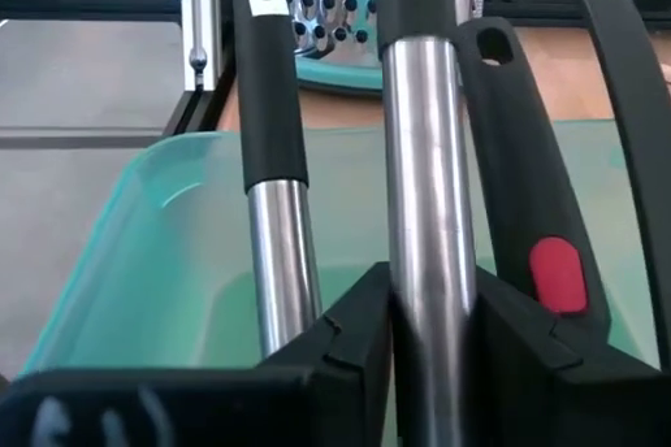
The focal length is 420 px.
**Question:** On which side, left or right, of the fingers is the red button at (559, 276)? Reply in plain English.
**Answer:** In this image, the red button at (559, 276) sits on the gripper's right.

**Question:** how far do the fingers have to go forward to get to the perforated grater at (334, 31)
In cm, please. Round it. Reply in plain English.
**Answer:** Looking down the gripper's axis, the fingertips are behind the perforated grater at (334, 31) by 18cm.

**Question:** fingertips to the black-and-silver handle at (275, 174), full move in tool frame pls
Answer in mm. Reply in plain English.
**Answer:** The TCP reaches the black-and-silver handle at (275, 174) after a tool-frame translation of 43mm left, 24mm up and 17mm forward.

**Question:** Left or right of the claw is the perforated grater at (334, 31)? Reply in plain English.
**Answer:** With respect to the fingers, the perforated grater at (334, 31) is located on the left.

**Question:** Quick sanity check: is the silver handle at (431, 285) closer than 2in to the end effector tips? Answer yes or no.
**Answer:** Yes

